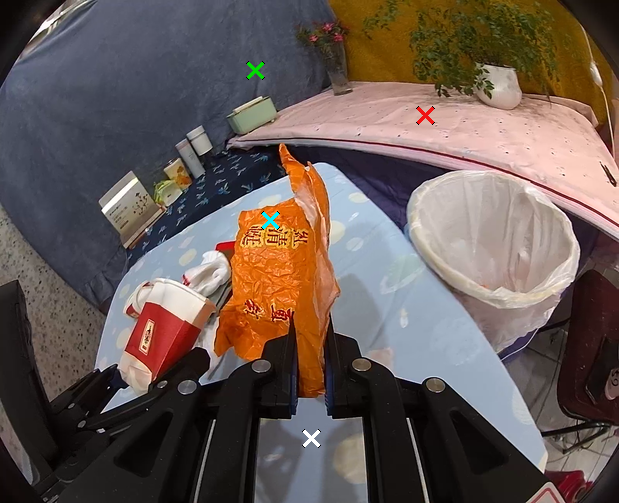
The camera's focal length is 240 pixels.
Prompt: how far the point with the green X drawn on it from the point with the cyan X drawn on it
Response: 1125 millimeters

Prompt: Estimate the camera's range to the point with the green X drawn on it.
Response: 856 millimeters

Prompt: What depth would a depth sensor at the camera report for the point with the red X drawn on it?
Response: 479 millimeters

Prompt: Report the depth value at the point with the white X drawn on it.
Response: 172 millimeters

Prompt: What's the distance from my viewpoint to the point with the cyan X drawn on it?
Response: 182 millimeters

